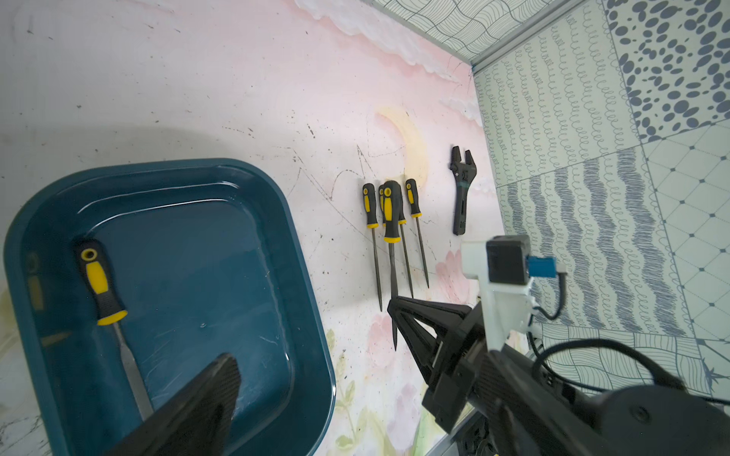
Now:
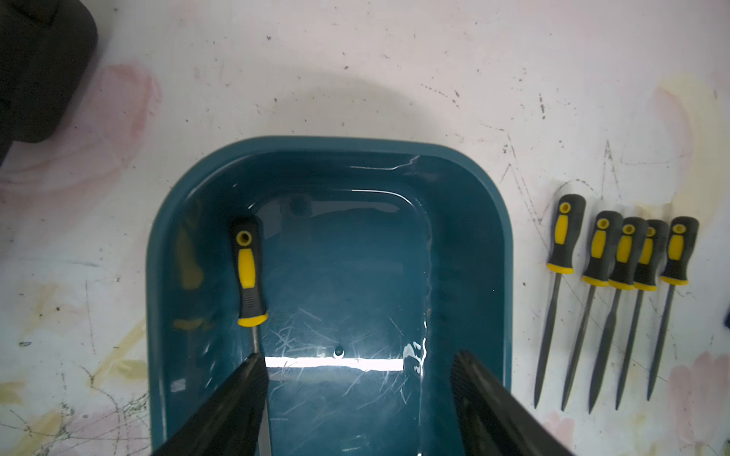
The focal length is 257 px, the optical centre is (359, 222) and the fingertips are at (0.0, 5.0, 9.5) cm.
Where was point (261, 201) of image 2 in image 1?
[100, 225]
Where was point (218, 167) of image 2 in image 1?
[47, 201]
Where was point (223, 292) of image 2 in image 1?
[77, 305]
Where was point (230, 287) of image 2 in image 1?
[83, 300]
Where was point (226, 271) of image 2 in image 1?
[76, 287]
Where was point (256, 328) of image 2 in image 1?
[117, 324]
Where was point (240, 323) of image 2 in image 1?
[99, 324]
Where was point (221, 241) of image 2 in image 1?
[66, 263]
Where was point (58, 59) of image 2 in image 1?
out of view
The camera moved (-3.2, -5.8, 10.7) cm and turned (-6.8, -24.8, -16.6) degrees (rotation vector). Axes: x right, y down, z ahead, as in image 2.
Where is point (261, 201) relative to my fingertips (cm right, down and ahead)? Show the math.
In image 1: (100, 225)
Lens distortion: small
Without the rotation = (100, 225) rotated by (6.8, 24.8, 16.6) degrees = (271, 154)
Disparity in y = 154 - 201 = -47 px
Pixels from centre = 154 - 222 = -68 px
Depth = (focal length * move down - pixels from centre * move ahead) / disparity = (257 * (-5.8) - (-68) * 10.7) / (-47) = (-1490.6 - (-727.6)) / (-47) = -763 / (-47) = 16.2 cm
Right of the camera = (x - centre x) * depth / focal length = (261 - 359) * 16.2 / 257 = -6.2 cm
Down from the camera = (y - centre y) * depth / focal length = (201 - 222) * 16.2 / 257 = -1.3 cm
From the fingertips = (right, down, depth) - fingertips = (-6.2, -1.3, 16.2) - (0.0, 5.0, 9.5) = (-6.2, -6.3, 6.7) cm
Between the fingers? no
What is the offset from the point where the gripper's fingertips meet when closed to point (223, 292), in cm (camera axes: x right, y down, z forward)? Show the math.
In image 1: (77, 305)
Lens distortion: small
Without the rotation = (77, 305) rotated by (6.8, 24.8, 16.6) degrees = (248, 208)
Disparity in y = 208 - 292 = -84 px
Pixels from centre = 208 - 222 = -14 px
Depth = (focal length * move down - pixels from centre * move ahead) / disparity = (257 * (-5.8) - (-14) * 10.7) / (-84) = (-1490.6 - (-149.8)) / (-84) = -1340.8 / (-84) = 16.0 cm
Right of the camera ~ -8.5 cm
Down from the camera ~ 4.1 cm
From the fingertips = (right, down, depth) - fingertips = (-8.5, 4.1, 16.0) - (0.0, 5.0, 9.5) = (-8.5, -0.9, 6.5) cm
Between the fingers? no
